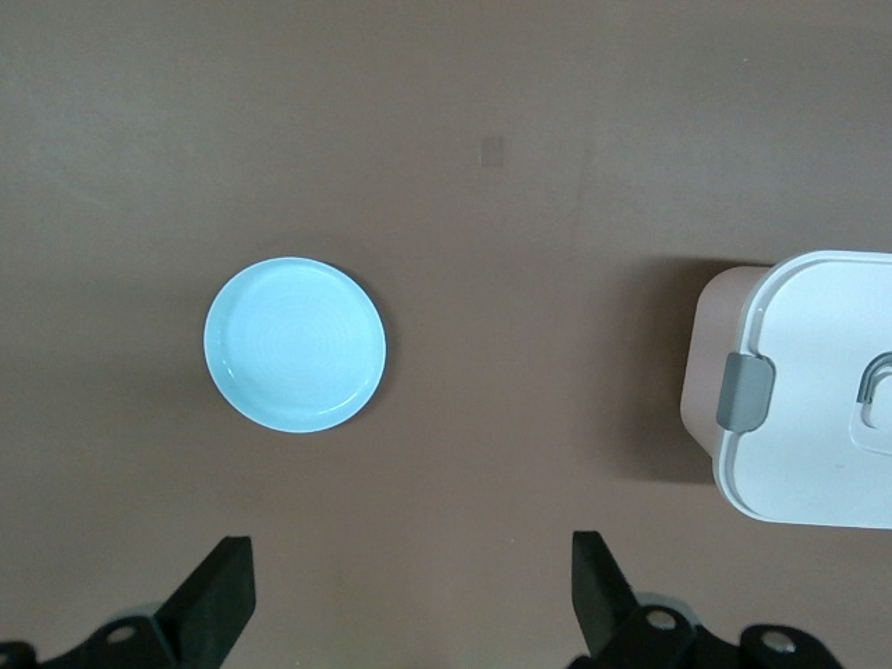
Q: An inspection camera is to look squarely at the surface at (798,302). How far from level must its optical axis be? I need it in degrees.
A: Around 88 degrees
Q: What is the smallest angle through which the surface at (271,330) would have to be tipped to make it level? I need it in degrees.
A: Around 1 degree
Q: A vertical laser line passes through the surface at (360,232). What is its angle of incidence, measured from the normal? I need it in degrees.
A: Around 0 degrees
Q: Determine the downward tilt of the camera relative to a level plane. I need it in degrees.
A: Around 78 degrees
